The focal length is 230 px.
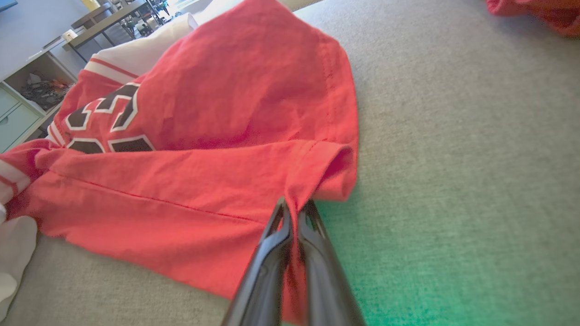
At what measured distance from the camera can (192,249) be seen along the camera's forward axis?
11.1cm

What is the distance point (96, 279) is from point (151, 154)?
82mm

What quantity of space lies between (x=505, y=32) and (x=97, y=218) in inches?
11.11

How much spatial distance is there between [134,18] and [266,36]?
328.5 cm

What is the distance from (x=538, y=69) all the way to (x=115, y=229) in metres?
0.253

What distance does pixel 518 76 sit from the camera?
0.372 ft

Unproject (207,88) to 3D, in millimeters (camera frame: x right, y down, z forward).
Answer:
(-50, -45, 143)

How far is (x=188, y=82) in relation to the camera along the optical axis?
5.57 inches

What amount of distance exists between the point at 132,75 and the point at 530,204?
28.5 cm

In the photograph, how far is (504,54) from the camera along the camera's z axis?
0.125m

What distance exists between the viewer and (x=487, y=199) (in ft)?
0.282

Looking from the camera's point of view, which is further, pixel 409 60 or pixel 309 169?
pixel 409 60

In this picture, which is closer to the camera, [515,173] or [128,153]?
[515,173]

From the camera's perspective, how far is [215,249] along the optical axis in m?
0.107

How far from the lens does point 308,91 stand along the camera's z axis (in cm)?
14.0

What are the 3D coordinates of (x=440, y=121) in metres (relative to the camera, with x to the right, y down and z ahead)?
(0.075, -0.021, 0.113)

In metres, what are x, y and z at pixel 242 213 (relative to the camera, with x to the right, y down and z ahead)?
(-0.023, 0.025, 0.111)

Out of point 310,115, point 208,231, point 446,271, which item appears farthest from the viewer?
point 310,115

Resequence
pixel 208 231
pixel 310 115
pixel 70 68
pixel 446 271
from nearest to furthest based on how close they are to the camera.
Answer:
pixel 446 271 < pixel 208 231 < pixel 310 115 < pixel 70 68

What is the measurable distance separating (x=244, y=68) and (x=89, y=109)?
12.6cm

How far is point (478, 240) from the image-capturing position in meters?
0.079

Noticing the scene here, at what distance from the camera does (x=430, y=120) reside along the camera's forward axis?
115 millimetres

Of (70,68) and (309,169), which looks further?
(70,68)
